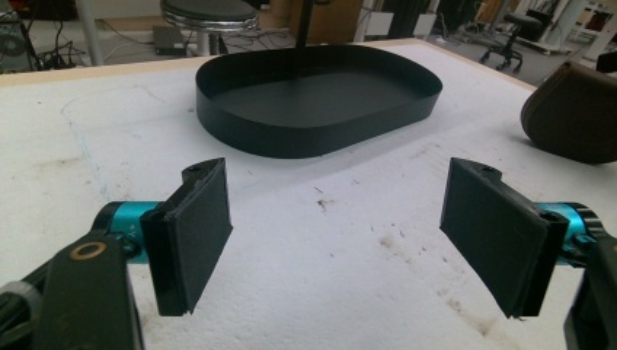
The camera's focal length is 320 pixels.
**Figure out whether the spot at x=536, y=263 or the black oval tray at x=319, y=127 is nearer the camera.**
The spot at x=536, y=263.

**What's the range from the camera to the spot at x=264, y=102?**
31.9 cm.

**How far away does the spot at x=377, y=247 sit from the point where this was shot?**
19.8 cm.

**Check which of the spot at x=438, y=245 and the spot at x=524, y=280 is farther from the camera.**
The spot at x=438, y=245.

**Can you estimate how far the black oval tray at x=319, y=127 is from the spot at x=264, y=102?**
9.8 cm.

